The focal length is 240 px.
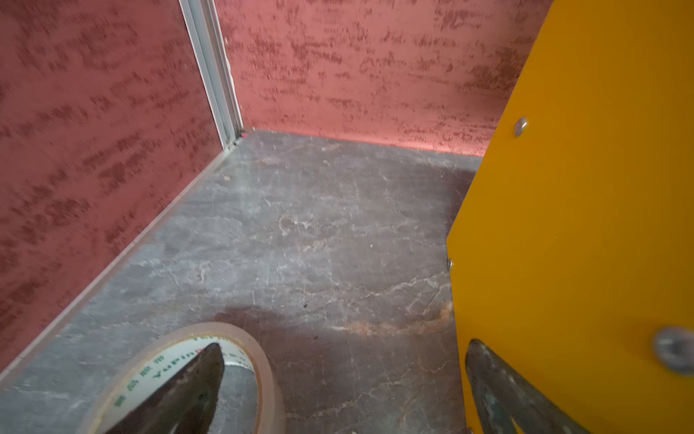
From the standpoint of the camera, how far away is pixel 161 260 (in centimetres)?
23.9

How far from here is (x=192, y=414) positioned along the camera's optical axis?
8.1cm

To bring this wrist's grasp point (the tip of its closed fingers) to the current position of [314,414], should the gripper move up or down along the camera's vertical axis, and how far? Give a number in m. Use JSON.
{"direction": "down", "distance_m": 0.071}

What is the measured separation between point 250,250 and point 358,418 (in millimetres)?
167

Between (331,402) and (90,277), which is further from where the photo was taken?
(90,277)

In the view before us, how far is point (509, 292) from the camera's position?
0.473 feet

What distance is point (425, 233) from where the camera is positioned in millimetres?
278

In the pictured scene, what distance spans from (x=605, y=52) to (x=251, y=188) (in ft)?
1.054

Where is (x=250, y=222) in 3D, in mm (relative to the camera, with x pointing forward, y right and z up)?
(279, -108, -8)

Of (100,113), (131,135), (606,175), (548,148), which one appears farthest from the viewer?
(131,135)

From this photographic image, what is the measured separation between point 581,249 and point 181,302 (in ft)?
0.879

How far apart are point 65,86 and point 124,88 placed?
0.191 ft

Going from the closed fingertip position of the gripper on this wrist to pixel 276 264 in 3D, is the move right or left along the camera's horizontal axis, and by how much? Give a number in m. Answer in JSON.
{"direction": "left", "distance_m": 0.066}

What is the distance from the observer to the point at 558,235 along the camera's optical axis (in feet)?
0.374

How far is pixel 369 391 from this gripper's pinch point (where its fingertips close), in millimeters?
102

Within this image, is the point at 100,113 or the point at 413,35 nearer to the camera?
the point at 100,113

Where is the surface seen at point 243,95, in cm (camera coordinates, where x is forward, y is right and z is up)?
(43.8, -18.1, 20.1)

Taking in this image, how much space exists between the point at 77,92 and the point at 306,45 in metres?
0.275

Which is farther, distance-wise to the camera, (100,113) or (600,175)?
(100,113)

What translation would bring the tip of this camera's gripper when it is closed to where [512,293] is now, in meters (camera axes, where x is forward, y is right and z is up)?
(0.047, 0.098, 0.009)

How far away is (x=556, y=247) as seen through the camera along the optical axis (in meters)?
0.115

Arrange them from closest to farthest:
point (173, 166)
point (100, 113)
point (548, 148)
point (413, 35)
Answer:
point (548, 148) → point (100, 113) → point (413, 35) → point (173, 166)

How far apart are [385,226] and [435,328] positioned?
114 mm

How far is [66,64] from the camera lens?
0.744 feet

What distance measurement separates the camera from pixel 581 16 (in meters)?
0.121

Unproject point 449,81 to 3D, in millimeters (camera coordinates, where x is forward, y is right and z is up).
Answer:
(371, 159, 190)

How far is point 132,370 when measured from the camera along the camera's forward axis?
0.134 meters
